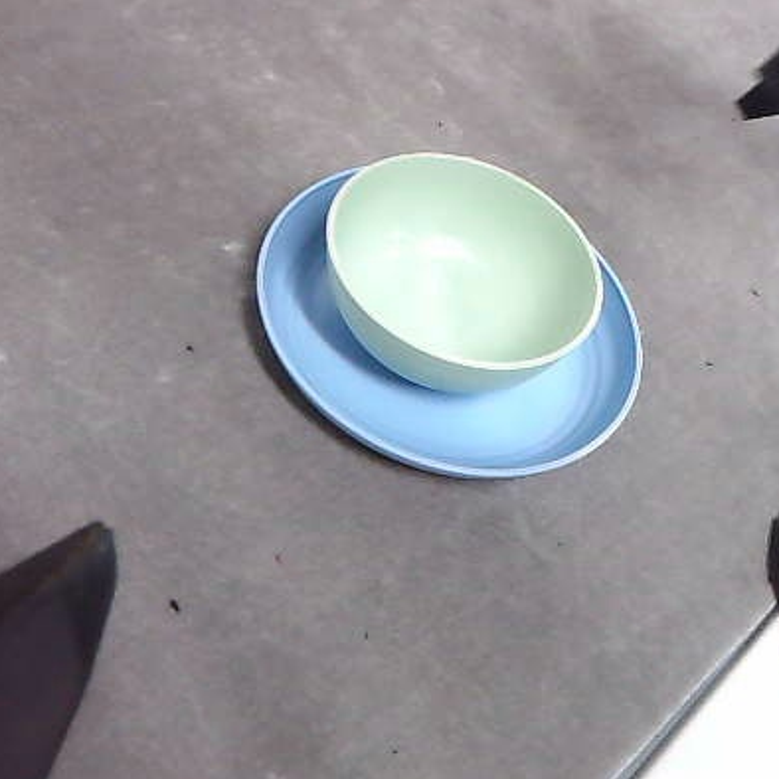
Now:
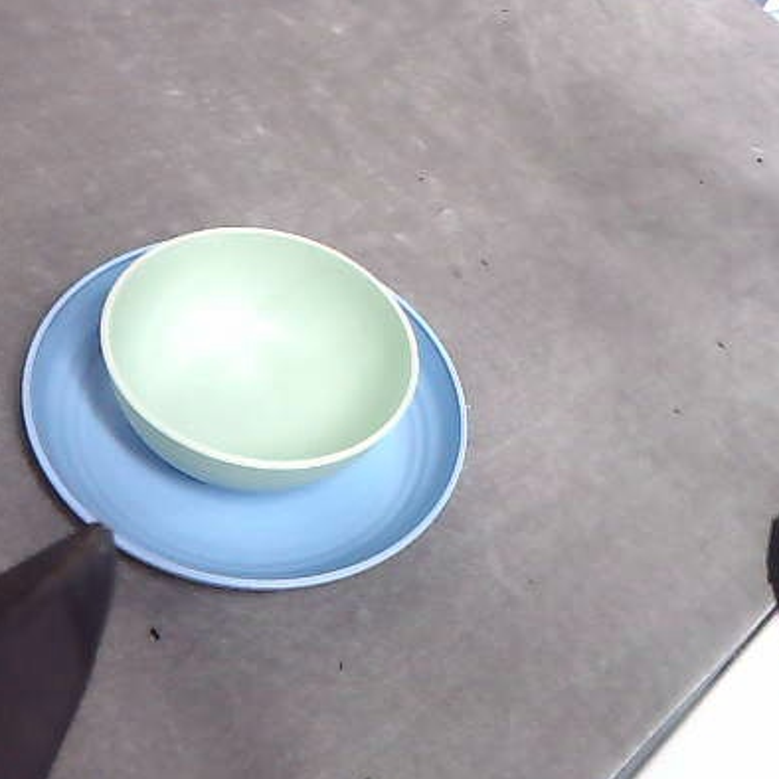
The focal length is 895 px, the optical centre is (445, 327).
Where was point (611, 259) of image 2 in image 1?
[640, 205]
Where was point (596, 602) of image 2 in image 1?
[627, 564]
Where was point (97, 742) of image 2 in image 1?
[119, 718]
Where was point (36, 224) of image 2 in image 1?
[40, 181]
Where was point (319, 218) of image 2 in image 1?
[333, 168]
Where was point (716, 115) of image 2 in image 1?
[748, 48]
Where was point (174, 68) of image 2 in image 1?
[179, 11]
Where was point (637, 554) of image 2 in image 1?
[669, 514]
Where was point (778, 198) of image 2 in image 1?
out of view
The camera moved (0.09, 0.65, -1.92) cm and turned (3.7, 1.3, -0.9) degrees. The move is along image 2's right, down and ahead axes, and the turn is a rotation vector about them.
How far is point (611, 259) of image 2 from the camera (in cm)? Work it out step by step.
Match in image 1: (640, 205)
Lens distortion: small
Without the rotation = (640, 205) rotated by (-3.7, -1.3, 0.9) degrees = (619, 267)
Shift in x = 619 - 611 = 8 px, too small to triangulate
Depth by eye: about 61.5 cm
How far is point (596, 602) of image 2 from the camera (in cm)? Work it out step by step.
Match in image 1: (627, 564)
Lens distortion: small
Without the rotation = (627, 564) rotated by (-3.7, -1.3, 0.9) degrees = (605, 629)
Shift in y = 629 - 602 = 27 px
Pixels from centre = 629 - 327 = 302 px
Depth = (focal length * move down - pixels from centre * move ahead) / shift = (895 * 0.65 - 302 * (-1.92)) / 27 = (581.75 - (-579.84)) / 27 = 1161.59 / 27 = 43.0 cm
